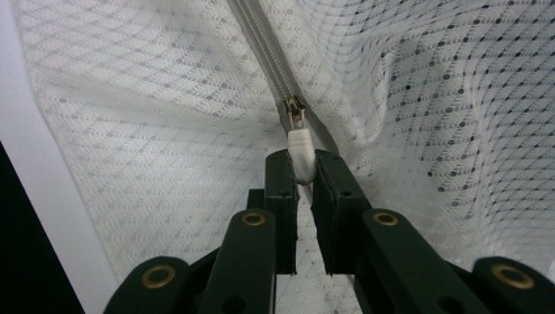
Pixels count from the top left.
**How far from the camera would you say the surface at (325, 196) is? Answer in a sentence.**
That's 3.3 in.

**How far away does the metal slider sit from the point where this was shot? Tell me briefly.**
Maybe 4.7 in.

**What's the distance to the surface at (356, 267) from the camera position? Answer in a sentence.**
I'd say 3.0 in.

